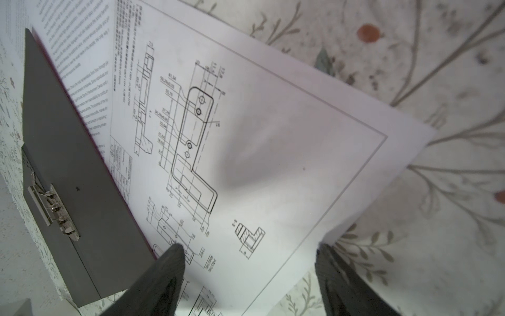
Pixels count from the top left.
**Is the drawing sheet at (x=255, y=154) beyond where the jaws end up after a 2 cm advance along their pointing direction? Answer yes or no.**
yes

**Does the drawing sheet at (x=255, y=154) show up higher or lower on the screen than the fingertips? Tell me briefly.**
In the photo, the drawing sheet at (x=255, y=154) appears higher than the fingertips.

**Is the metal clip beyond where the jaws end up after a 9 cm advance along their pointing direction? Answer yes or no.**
yes

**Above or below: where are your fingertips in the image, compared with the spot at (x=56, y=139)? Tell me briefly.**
The fingertips appear below the spot at (x=56, y=139) in the image.

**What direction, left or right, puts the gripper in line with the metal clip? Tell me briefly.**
Left, judging by the image.

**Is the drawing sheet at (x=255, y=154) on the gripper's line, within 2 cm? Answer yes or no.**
no

